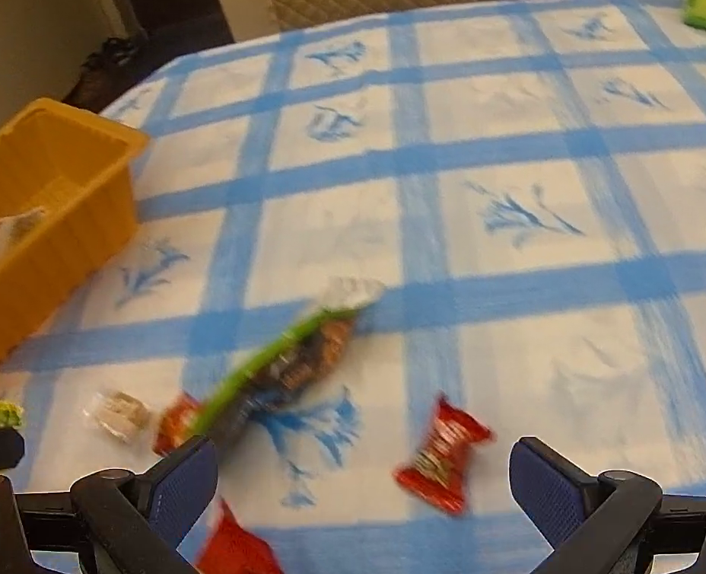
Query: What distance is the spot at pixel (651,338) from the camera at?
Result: around 0.234 m
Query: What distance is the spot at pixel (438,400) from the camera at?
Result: around 0.217 m
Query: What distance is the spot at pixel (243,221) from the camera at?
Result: around 0.350 m
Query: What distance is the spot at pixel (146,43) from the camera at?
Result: around 2.862 m
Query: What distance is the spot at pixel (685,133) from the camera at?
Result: around 0.322 m
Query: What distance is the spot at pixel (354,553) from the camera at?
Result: around 0.203 m
